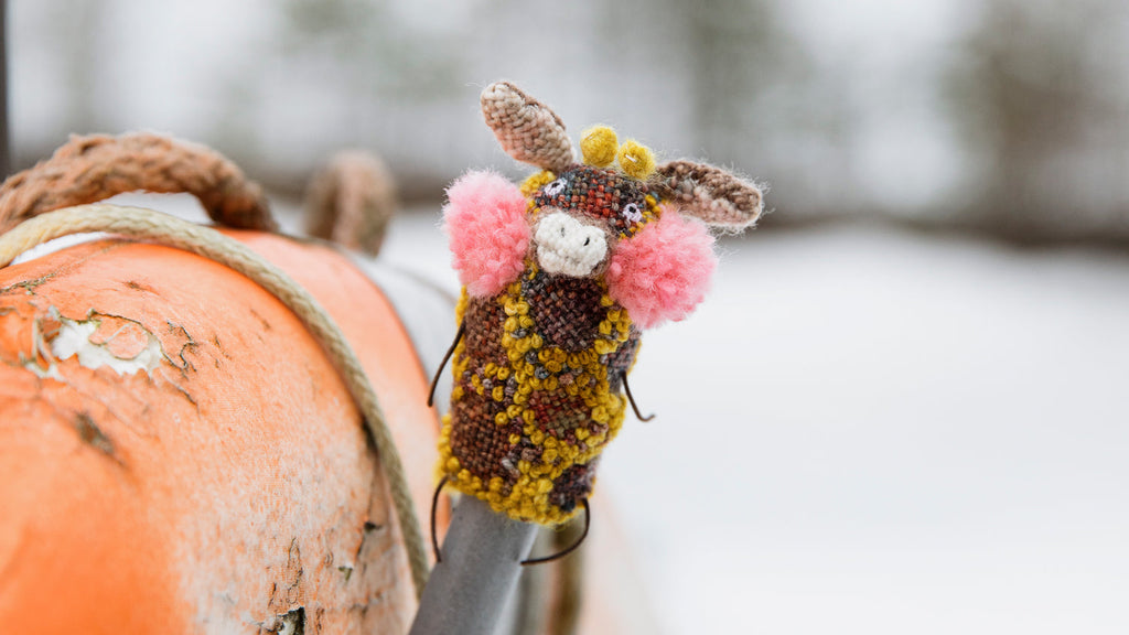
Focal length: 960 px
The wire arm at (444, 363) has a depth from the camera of 19 cm.
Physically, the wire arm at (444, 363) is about 2 cm in length.
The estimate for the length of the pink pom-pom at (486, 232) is 2 cm.
